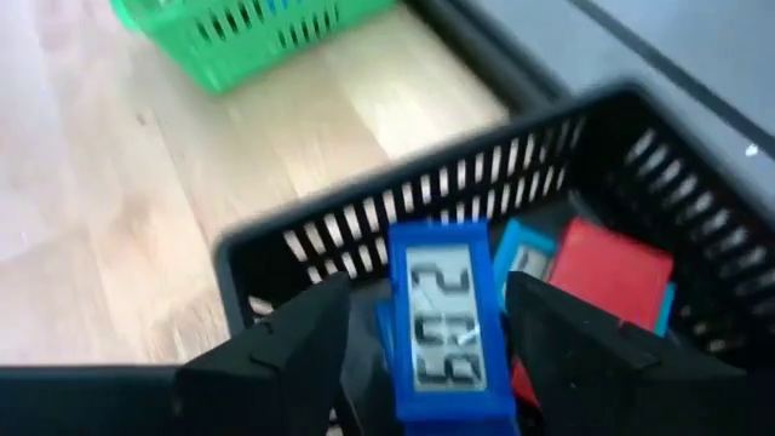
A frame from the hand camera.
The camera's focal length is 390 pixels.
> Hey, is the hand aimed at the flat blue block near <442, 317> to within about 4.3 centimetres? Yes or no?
yes
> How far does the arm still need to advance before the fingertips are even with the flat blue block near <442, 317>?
1.2 centimetres
